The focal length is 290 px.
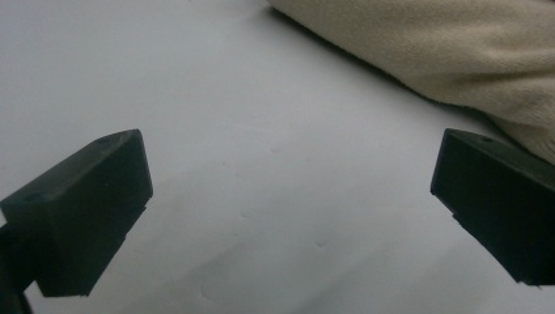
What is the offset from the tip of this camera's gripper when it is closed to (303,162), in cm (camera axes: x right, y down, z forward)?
(0.8, 0.7, 3.6)

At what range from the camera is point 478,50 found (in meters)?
0.152

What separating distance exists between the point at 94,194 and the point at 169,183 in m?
0.068

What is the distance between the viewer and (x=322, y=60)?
0.196 meters

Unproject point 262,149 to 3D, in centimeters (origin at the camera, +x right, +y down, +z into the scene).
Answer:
(-0.8, -0.4, 14.7)

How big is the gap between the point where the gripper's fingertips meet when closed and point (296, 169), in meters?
0.035

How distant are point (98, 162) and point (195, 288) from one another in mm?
63

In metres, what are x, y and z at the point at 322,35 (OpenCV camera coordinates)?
(0.032, -0.087, 0.204)

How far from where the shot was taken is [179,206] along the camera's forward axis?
123 millimetres

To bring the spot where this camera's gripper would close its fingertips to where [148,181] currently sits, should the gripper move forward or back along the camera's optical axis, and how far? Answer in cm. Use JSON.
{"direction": "back", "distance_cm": 2.4}

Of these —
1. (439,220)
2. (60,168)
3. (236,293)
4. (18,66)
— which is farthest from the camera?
(18,66)

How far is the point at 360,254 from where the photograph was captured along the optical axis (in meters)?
0.118

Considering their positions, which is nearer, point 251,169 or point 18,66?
point 251,169

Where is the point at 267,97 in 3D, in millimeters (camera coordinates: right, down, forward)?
(-6, -36, 169)

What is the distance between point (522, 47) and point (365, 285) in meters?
0.152

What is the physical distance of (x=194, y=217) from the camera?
121 mm

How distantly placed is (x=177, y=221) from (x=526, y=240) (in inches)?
4.44

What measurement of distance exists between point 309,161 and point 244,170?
0.033 metres

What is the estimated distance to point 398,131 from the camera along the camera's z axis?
159 millimetres

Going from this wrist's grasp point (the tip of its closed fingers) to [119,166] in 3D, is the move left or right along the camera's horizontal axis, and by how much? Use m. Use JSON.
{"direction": "left", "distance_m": 0.045}

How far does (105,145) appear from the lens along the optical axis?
0.073 meters

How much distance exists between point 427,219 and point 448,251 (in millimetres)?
16

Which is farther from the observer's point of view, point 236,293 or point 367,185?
point 367,185

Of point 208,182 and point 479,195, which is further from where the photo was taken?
point 208,182

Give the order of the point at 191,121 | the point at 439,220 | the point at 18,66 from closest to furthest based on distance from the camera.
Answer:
the point at 439,220
the point at 191,121
the point at 18,66

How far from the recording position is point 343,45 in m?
0.195

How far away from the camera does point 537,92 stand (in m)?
0.149
